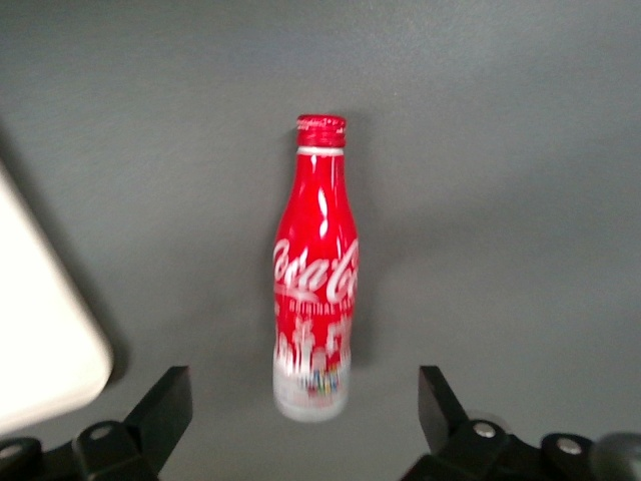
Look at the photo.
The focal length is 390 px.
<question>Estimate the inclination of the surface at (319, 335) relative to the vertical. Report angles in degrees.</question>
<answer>86</answer>
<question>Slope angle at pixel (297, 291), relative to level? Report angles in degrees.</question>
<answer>23</answer>
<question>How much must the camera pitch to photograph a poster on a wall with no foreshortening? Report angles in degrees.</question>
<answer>74</answer>
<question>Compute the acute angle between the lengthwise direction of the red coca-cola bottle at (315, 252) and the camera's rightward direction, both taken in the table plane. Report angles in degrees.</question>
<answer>88</answer>
